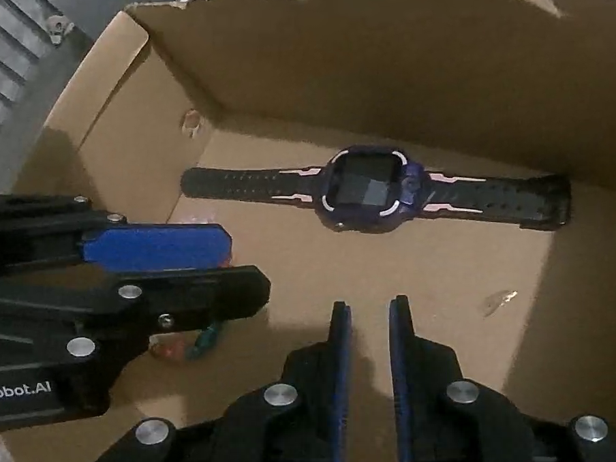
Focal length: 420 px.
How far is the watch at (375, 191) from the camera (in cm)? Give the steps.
True size: about 4.3 cm
Edge pixels: (374, 229), (378, 146)
Size in pixels = sqrt((378 - 374)^2 + (229 - 146)^2) = 83 px
Distance from the camera = focal length * true size / size in pixels = 420 * 4.3 / 83 = 21.8 cm
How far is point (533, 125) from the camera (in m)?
0.164
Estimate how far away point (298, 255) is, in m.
0.224
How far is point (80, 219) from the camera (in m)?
0.133
